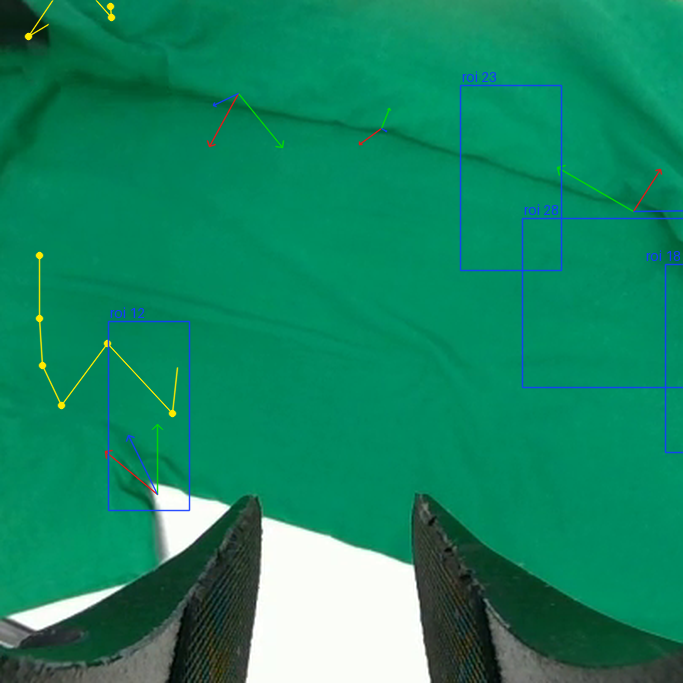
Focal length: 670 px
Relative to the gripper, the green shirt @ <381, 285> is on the right.
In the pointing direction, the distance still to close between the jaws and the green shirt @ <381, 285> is 8 inches.
